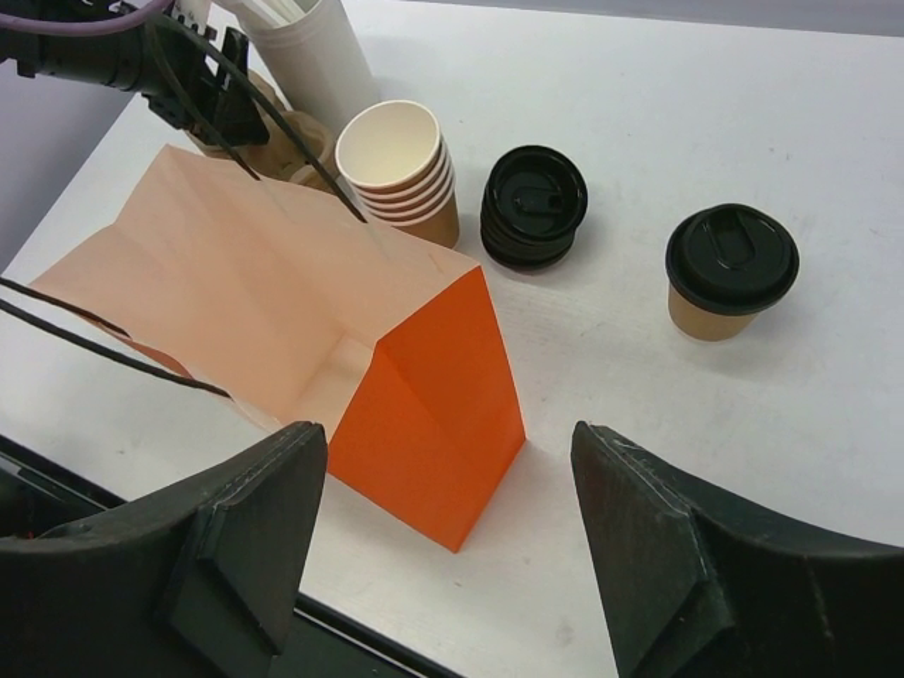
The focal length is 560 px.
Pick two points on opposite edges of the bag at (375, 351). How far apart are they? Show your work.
Real span ≈ 31.8 cm
Edge pixels: (130, 196), (522, 444)
Span in pixels = √((522 - 130)² + (444 - 196)²) = 464 px
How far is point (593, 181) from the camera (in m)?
0.561
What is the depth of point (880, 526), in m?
0.391
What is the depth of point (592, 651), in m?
0.397
